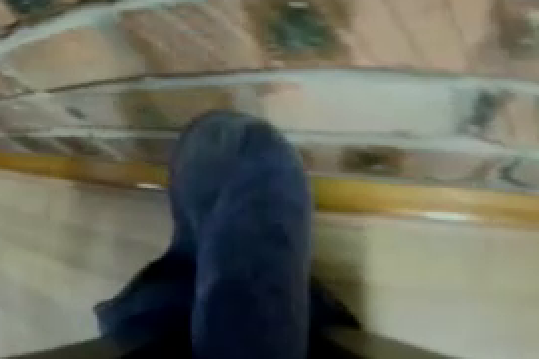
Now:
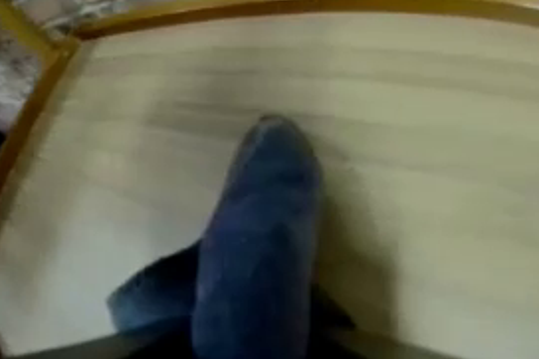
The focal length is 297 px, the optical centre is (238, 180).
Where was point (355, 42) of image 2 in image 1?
[69, 221]
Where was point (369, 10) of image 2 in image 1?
[86, 183]
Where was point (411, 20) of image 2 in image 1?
[111, 197]
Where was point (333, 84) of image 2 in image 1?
[48, 265]
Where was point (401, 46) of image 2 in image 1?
[96, 230]
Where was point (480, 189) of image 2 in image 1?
out of view
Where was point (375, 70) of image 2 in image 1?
[74, 255]
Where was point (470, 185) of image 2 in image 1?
out of view
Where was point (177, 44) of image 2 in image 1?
out of view
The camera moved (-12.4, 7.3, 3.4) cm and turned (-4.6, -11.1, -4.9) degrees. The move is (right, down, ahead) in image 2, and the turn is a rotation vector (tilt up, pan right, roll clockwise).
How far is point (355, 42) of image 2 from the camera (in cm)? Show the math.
Same point in image 1: (69, 221)
Lens distortion: too large to triangulate
Depth by eye ≈ 13.8 cm
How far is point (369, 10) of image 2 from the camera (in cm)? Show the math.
Same point in image 1: (86, 183)
Lens distortion: too large to triangulate
Depth by eye ≈ 14.0 cm
